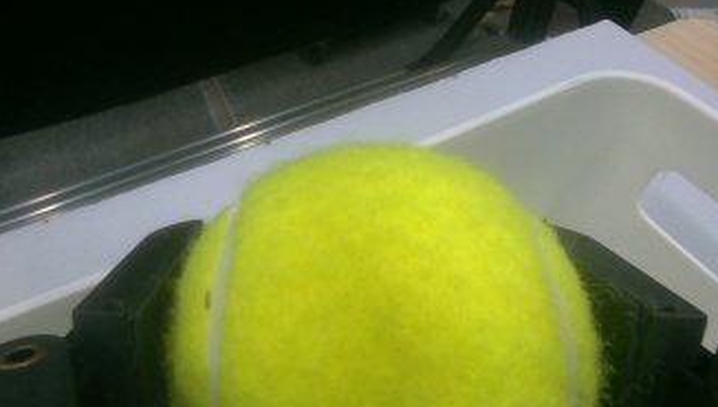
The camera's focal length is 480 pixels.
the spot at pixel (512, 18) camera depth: 55.1 inches.
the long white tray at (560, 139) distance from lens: 6.5 inches.
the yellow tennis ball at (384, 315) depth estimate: 2.3 inches.
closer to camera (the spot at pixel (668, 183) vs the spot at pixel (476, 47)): The spot at pixel (668, 183).
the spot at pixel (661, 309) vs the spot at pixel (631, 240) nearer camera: The spot at pixel (661, 309).
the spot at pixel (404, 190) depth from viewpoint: 2.6 inches.
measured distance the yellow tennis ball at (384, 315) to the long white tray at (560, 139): 5.1 inches.
